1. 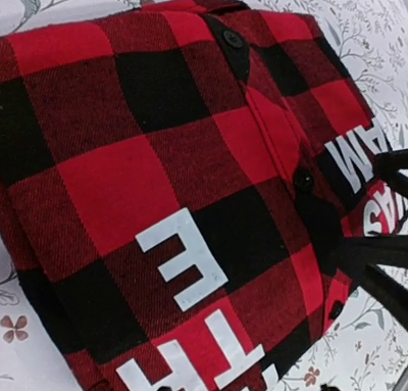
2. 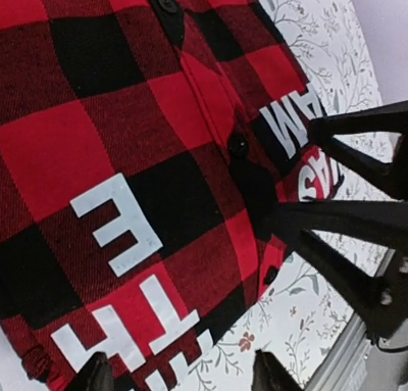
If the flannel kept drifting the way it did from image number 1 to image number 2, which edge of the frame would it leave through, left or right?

Left

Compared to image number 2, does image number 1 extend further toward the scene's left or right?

Left

